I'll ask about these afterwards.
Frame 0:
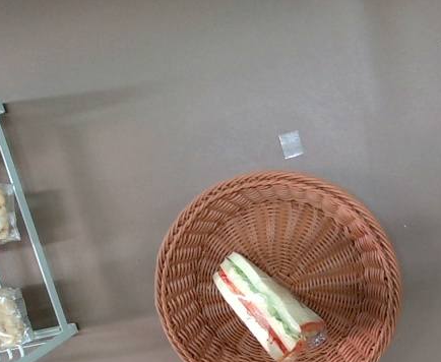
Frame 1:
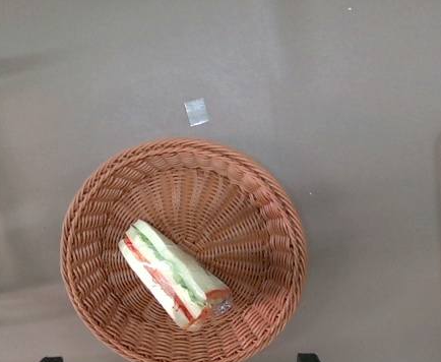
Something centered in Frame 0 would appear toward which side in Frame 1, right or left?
Left

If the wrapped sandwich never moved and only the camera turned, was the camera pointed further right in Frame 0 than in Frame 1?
No

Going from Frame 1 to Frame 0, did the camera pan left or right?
Left

